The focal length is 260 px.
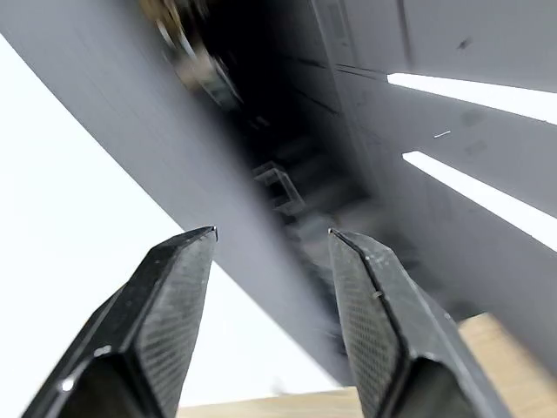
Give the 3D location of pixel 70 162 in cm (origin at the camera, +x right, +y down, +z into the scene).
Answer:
(-22.6, -6.6, 28.6)

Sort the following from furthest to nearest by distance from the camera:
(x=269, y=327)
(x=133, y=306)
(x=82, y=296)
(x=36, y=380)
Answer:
(x=269, y=327)
(x=82, y=296)
(x=36, y=380)
(x=133, y=306)

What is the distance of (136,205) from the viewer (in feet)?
1.153

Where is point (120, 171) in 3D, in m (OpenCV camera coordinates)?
(-0.215, -0.070, 0.359)

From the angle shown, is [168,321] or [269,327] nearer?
[168,321]

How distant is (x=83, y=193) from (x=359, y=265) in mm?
315

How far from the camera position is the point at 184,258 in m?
0.071

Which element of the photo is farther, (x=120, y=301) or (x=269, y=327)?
(x=269, y=327)

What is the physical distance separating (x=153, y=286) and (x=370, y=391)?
0.185ft

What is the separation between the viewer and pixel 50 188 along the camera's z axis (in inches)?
9.70

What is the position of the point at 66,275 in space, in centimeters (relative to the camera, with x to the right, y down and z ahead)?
(-17.4, 4.3, 21.6)

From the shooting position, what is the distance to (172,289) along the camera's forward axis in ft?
0.211

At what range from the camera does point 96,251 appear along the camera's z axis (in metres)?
0.256

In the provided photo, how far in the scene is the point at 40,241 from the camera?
212mm

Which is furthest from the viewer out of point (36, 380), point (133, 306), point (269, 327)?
point (269, 327)

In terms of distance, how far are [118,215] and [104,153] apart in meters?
0.098

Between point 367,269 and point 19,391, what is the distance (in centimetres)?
21.3

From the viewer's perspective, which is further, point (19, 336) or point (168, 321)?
point (19, 336)

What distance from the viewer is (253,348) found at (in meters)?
0.431

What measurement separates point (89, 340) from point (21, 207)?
235 mm

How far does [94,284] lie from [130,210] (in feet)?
0.411

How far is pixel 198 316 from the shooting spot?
0.085 m

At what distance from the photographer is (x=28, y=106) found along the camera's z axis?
0.269m
